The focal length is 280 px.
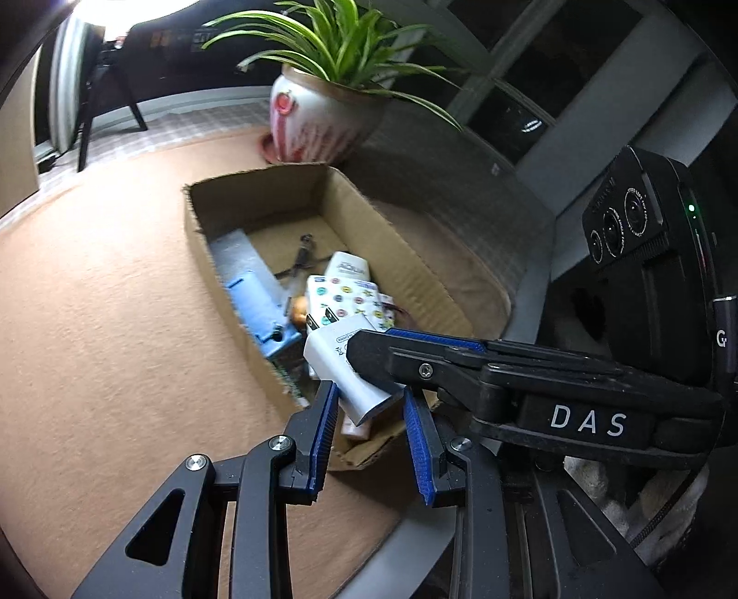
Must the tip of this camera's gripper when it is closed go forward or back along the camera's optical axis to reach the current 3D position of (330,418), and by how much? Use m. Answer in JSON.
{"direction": "back", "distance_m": 0.029}

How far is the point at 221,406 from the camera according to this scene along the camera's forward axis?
7.16 inches

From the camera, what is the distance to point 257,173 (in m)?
0.238

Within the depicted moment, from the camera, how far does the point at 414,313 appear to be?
28.7cm

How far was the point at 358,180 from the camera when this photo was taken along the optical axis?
420 millimetres

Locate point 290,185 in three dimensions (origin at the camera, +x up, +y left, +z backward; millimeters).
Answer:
(140, 88, -281)

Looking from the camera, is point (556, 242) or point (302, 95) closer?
point (302, 95)

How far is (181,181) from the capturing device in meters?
0.269

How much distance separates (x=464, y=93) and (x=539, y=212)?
76.5 centimetres

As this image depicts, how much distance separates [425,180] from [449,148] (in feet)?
1.370

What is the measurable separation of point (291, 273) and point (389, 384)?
182 mm

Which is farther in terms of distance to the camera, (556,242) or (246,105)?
(556,242)

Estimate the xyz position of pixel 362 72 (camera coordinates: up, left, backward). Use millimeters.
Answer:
(299, 10, -258)

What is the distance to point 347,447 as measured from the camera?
0.206 meters

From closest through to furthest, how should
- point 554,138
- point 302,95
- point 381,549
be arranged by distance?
point 381,549, point 302,95, point 554,138

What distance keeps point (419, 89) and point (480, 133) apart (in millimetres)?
415

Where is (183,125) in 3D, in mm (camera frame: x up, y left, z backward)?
(328, 326, -333)

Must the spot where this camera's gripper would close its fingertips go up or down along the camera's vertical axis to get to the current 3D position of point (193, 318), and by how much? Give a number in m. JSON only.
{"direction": "up", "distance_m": 0.031}

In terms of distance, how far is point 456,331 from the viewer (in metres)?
0.262

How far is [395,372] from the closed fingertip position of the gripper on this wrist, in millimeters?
23

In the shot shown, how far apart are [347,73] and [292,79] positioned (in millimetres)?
69

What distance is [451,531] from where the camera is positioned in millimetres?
200

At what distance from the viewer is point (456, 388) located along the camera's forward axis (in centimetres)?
9.4

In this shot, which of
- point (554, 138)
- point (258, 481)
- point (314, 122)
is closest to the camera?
point (258, 481)

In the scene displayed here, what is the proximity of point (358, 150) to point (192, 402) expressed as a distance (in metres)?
0.510

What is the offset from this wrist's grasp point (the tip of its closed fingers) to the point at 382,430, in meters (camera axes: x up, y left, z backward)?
(-0.060, -0.009, -0.085)

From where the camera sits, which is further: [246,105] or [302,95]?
[246,105]
